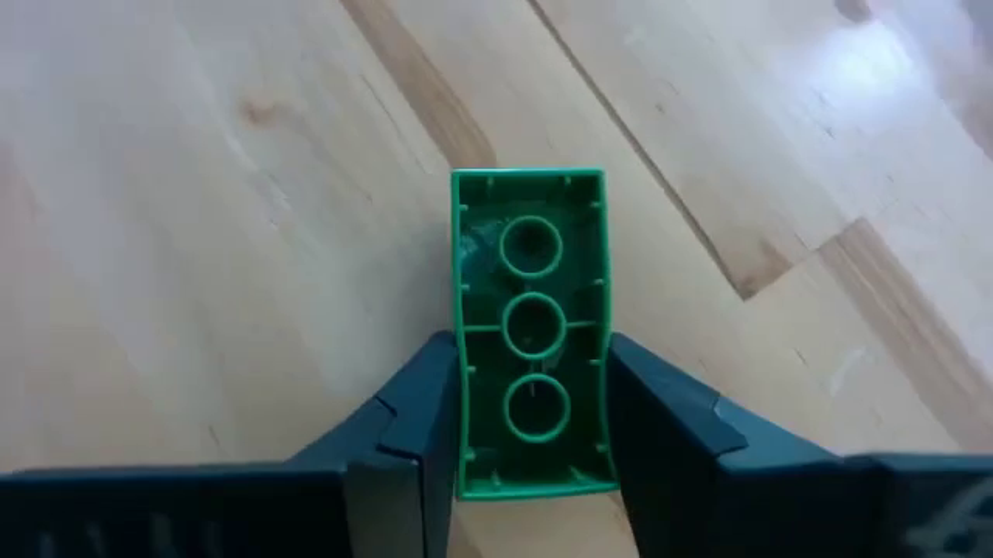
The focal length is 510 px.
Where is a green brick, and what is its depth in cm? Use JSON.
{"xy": [529, 211], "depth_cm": 10.8}
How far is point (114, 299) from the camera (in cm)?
11.7
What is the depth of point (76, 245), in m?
0.118
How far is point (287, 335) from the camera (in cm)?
11.9
